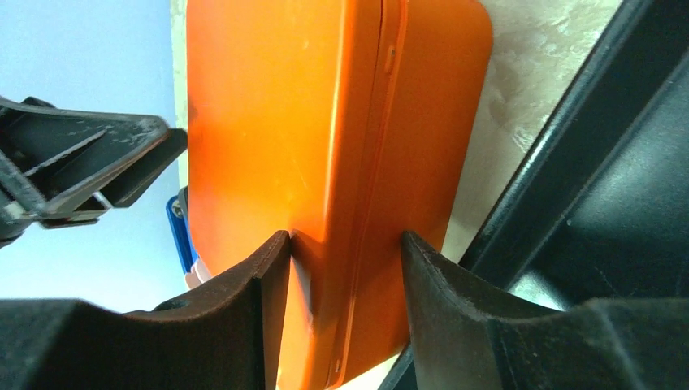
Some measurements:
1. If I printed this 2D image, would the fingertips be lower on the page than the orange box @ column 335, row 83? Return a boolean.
true
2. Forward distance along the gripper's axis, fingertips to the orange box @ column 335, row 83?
0.9 cm
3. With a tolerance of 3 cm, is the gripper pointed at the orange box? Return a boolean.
false
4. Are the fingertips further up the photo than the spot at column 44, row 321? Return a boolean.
true
